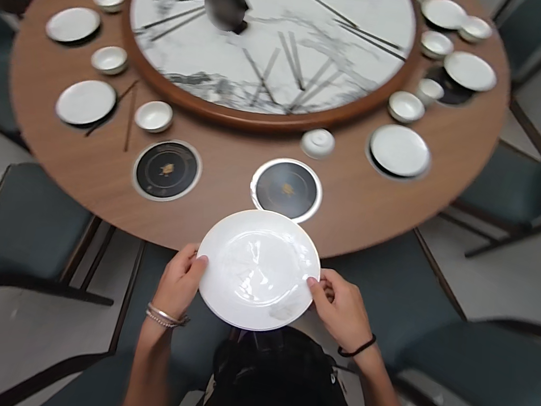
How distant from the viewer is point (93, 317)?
4.516ft

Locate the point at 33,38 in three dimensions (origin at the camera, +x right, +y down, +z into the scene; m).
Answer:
(-0.944, -0.657, 1.054)

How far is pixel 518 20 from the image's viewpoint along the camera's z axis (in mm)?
1577

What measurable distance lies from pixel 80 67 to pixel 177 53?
55.3 cm

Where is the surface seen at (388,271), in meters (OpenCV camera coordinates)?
(0.462, 0.268, 1.032)

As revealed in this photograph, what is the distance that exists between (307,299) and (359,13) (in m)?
1.201

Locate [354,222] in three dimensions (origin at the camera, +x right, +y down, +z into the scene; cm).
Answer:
(33.2, 7.7, 104.5)

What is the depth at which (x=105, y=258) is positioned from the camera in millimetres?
1299

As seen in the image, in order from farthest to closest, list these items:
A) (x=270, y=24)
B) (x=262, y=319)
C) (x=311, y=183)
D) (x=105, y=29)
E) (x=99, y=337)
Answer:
(x=99, y=337) > (x=105, y=29) > (x=270, y=24) > (x=311, y=183) > (x=262, y=319)

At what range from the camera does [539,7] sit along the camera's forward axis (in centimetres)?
148.0

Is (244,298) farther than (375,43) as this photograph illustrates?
No

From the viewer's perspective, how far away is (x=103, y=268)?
1.308 meters

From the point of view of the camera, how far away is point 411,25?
3.572 ft

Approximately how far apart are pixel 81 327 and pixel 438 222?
2.559 meters

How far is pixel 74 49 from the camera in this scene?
113.7 centimetres

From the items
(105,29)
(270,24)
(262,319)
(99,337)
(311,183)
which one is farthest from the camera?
(99,337)

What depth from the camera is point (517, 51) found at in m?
1.614

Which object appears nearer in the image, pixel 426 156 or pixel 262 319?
pixel 262 319

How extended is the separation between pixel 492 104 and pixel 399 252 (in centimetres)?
67.6

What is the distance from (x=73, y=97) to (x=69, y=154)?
22.7 centimetres

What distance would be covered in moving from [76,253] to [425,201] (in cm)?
137.5

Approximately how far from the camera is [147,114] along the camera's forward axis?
896 millimetres

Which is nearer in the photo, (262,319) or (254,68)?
(262,319)
